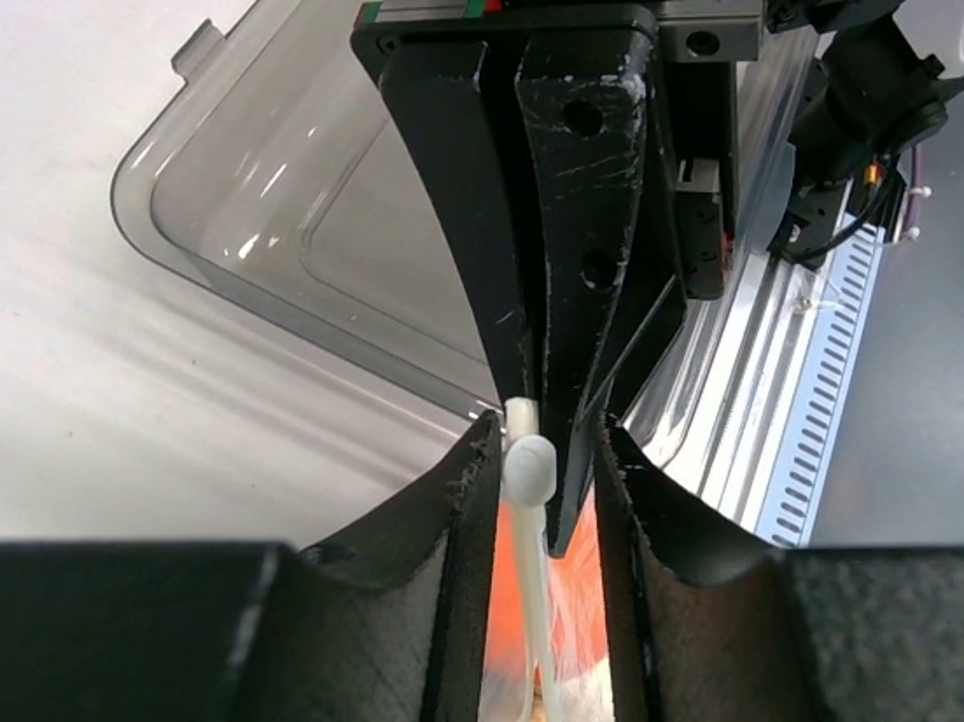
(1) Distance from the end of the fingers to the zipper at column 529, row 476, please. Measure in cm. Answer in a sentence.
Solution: The zipper at column 529, row 476 is located 1.4 cm from the end effector's fingertips.
